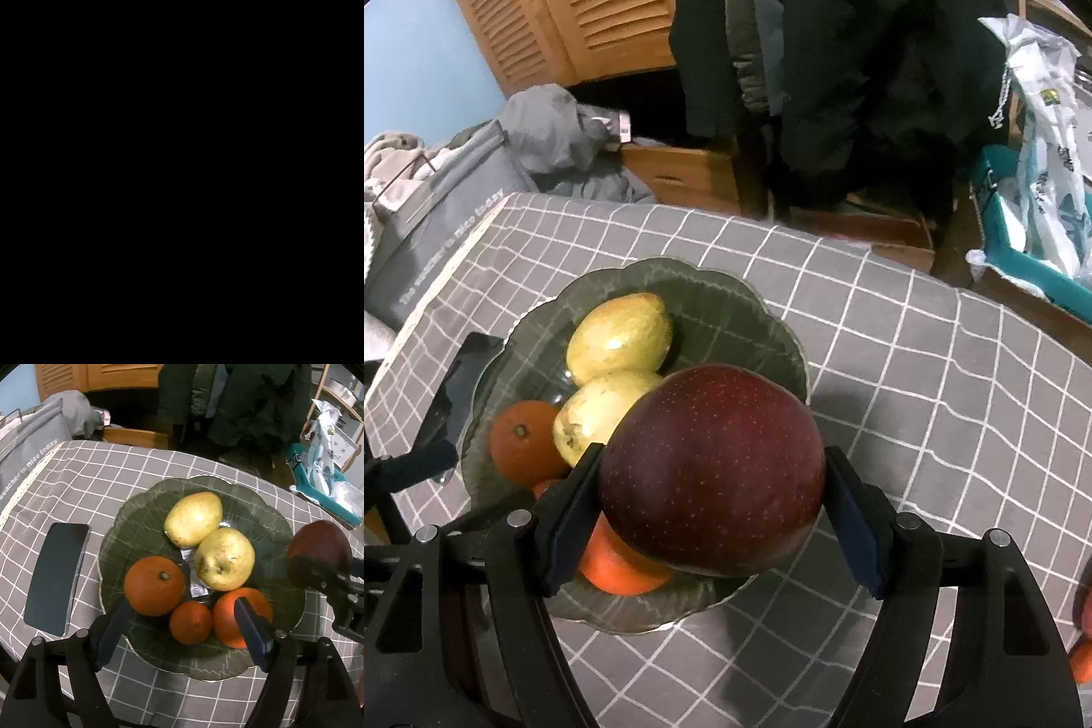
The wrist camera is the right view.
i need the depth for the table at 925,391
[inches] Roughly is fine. 7 in
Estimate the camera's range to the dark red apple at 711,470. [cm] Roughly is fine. 8 cm
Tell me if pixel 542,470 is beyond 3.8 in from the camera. yes
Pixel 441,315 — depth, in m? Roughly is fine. 0.32 m
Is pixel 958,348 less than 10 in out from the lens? yes
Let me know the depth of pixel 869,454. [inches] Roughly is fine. 7 in
